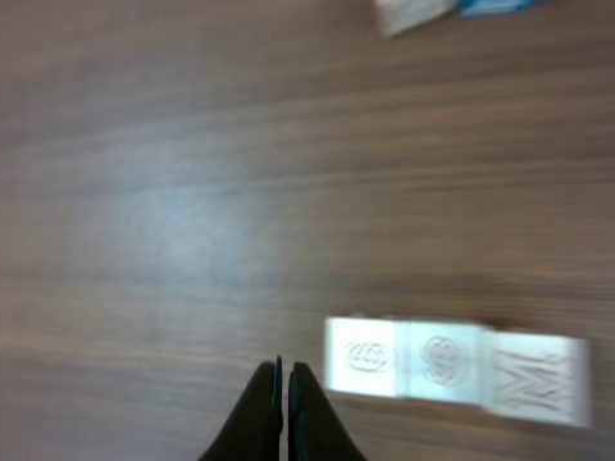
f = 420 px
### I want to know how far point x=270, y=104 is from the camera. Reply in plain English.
Around 0.229 m.

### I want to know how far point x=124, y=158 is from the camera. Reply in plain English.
Around 0.250 m.

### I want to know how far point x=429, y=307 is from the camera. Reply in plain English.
Around 0.196 m.

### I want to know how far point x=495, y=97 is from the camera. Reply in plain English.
Around 0.199 m.

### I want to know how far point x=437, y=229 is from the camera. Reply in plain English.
Around 0.199 m.

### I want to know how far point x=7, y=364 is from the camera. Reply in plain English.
Around 0.256 m.

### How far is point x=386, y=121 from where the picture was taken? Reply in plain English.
Roughly 0.211 m.

